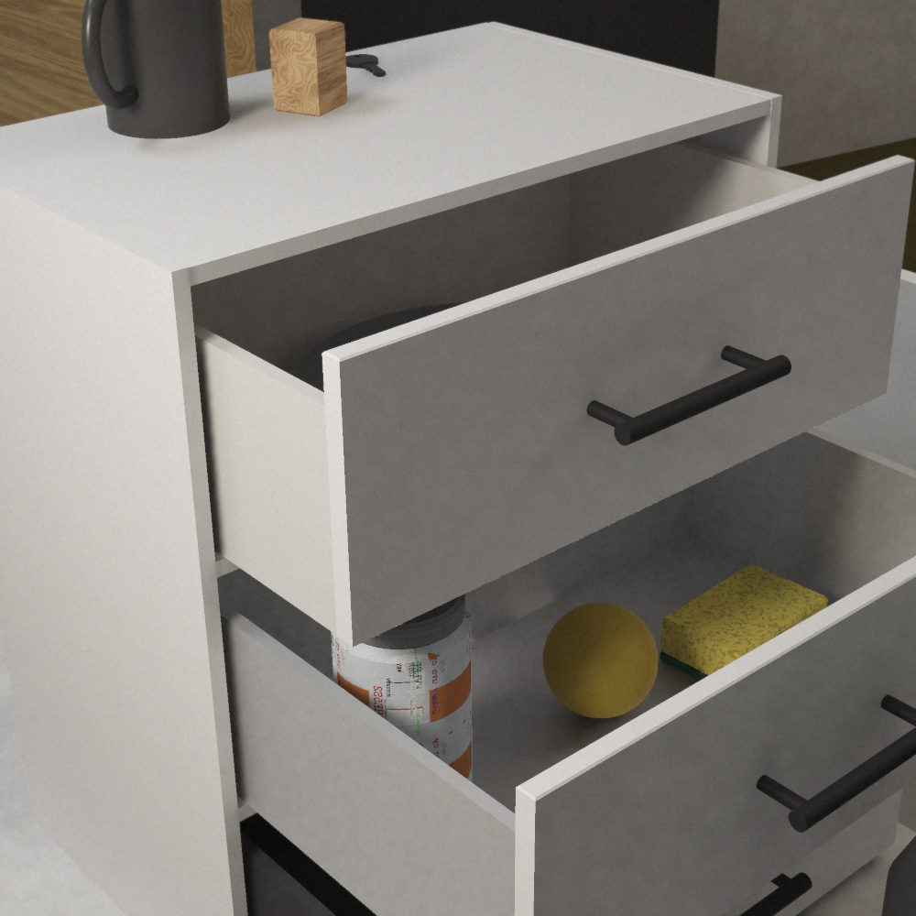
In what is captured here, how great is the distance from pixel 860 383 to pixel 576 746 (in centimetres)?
26.7

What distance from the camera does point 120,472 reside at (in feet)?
2.810

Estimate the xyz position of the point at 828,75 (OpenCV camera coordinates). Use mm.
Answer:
(1143, -1180, 5102)

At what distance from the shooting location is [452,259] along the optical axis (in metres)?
1.078

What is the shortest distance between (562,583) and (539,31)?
7.580ft

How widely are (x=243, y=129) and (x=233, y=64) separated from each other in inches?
50.02

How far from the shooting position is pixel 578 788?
2.291 ft

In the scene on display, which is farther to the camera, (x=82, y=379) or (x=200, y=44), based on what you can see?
(x=200, y=44)

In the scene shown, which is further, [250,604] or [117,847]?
[117,847]

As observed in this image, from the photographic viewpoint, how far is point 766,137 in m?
1.001

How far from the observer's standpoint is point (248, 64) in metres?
2.177

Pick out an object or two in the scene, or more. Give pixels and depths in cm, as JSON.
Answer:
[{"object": "sponge", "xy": [734, 620], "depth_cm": 99.7}, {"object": "ball", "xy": [600, 659], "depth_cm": 92.5}]

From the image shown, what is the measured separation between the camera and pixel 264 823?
107.6cm

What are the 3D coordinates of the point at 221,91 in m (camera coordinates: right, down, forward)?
(-0.135, -0.209, 0.940)

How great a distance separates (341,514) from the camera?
0.727m

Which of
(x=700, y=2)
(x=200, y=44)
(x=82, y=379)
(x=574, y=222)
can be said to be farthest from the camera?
(x=700, y=2)

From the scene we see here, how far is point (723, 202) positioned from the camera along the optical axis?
1025mm

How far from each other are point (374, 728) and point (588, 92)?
43.8 cm
